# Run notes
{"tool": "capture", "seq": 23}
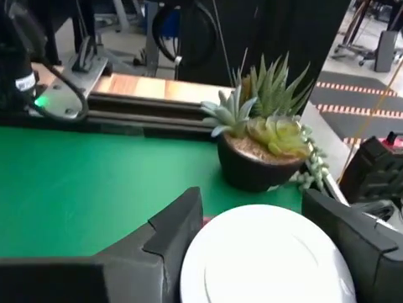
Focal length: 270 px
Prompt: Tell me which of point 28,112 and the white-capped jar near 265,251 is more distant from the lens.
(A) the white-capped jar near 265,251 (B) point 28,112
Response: (B) point 28,112

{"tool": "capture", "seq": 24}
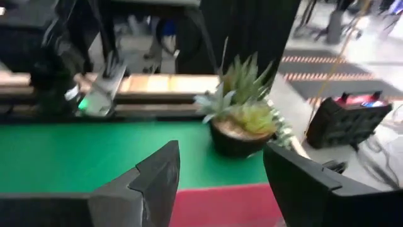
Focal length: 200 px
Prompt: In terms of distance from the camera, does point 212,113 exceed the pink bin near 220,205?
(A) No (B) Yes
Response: (B) Yes

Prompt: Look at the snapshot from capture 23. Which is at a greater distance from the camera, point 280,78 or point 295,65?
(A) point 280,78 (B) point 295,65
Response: (B) point 295,65

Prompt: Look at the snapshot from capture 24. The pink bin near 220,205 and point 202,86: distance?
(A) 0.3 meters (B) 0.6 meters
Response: (A) 0.3 meters

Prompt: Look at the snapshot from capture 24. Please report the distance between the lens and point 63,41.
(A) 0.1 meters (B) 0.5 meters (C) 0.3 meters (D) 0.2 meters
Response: (C) 0.3 meters

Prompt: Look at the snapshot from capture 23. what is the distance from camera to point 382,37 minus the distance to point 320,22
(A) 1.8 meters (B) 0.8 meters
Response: (A) 1.8 meters

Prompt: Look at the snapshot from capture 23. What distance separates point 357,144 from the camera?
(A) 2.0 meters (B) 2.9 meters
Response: (A) 2.0 meters

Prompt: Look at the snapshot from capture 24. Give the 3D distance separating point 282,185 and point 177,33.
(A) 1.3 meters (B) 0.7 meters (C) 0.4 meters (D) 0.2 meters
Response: (A) 1.3 meters

